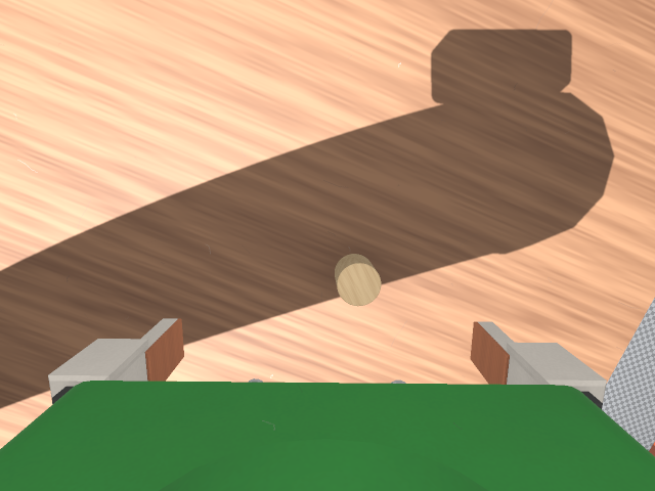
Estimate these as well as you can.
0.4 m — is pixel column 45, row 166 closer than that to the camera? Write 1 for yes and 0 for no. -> 1
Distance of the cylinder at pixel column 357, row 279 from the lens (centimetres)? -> 23.5 cm
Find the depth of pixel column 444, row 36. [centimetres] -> 24.4 cm
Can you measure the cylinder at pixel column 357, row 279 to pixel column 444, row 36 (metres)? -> 0.168 m
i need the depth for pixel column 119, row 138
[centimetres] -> 24.8 cm
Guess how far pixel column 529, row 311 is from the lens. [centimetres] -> 27.6 cm
